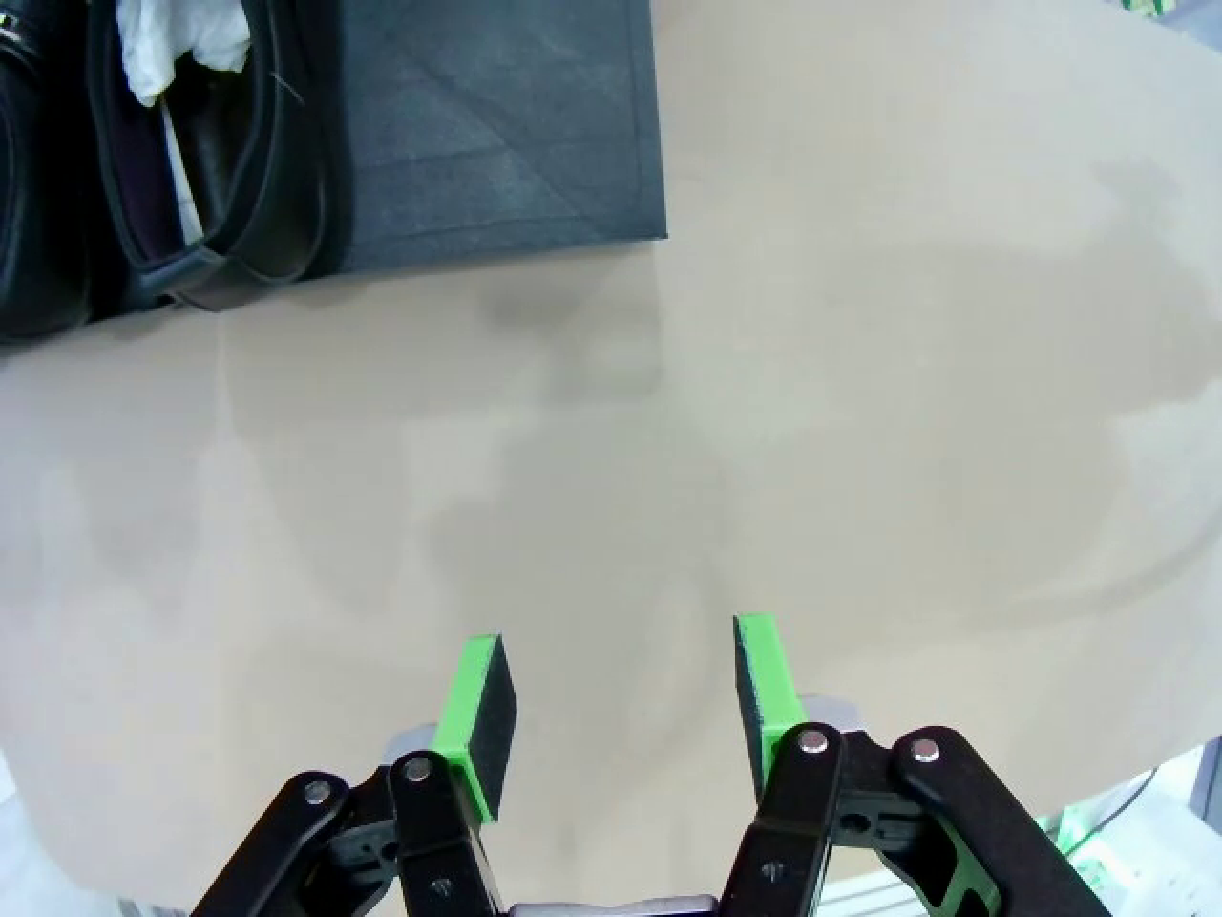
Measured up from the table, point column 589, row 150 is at 66 mm.
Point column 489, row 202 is 63 mm above the table.
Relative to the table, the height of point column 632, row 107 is 71 mm.
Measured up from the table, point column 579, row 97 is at 72 mm.
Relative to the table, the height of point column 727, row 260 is 0 mm.
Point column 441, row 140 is 69 mm above the table.
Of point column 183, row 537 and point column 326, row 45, point column 326, row 45 is higher.
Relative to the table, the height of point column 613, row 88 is 73 mm.
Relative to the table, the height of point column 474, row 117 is 71 mm.
